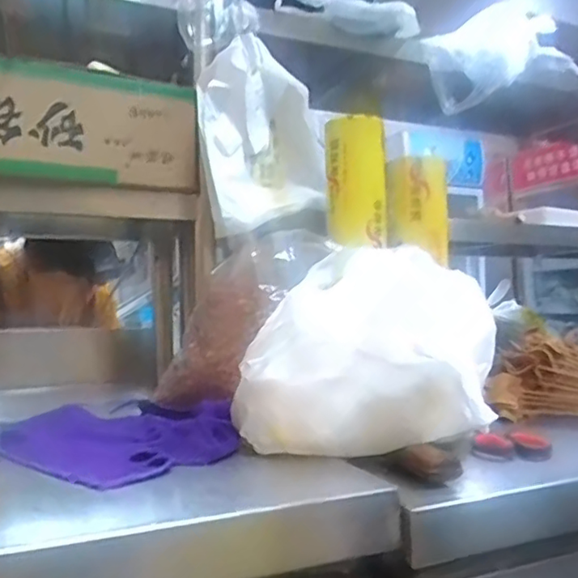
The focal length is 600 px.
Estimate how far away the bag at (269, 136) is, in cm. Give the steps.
Edge pixels: (240, 35), (274, 220)
True size ≈ 27.2 cm
Apparent size = √((274 - 240)² + (220 - 35)²) = 188 px
Depth = focal length · true size / apparent size = 600 · 27.2 / 188 = 86.8 cm
